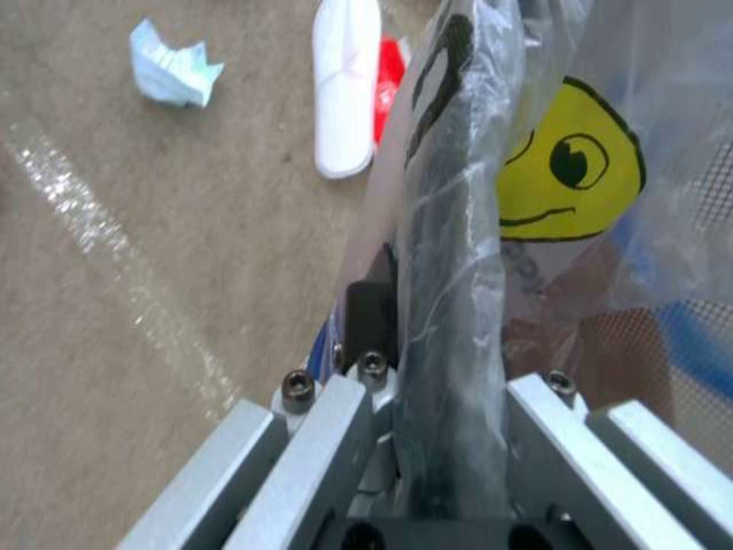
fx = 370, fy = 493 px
From the viewpoint of this photo, the surface at [592, 244] is 0.173 metres away.
Given the surface at [187, 83] and the surface at [534, 454], the farther one from the lens is the surface at [187, 83].
For the surface at [562, 218] versus the surface at [10, 195], closer to the camera is the surface at [562, 218].
From the look of it, the surface at [83, 417] is 0.387 metres from the camera.
In this image, the depth of the surface at [130, 406] is roughly 0.401 metres.
As the crow flies, the surface at [83, 417] to the surface at [592, 244] is 0.474 metres.
